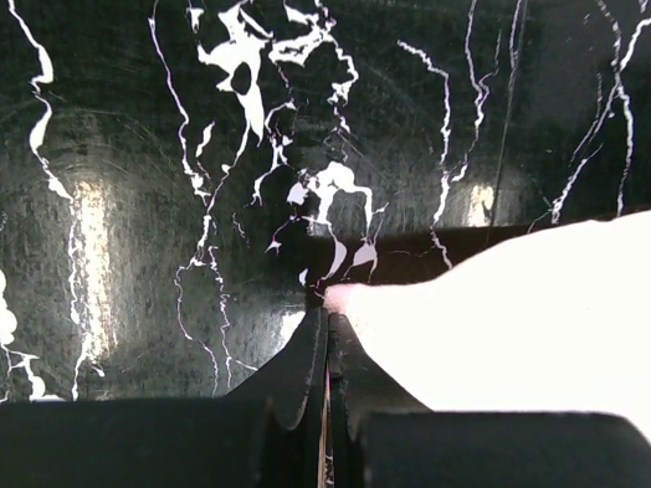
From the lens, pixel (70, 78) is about 0.15m away.
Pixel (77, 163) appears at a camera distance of 0.16m.
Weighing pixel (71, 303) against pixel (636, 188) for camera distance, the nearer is pixel (71, 303).
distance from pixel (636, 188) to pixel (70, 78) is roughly 0.21m
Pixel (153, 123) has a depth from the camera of 0.16m.
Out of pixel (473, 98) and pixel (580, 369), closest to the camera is pixel (473, 98).
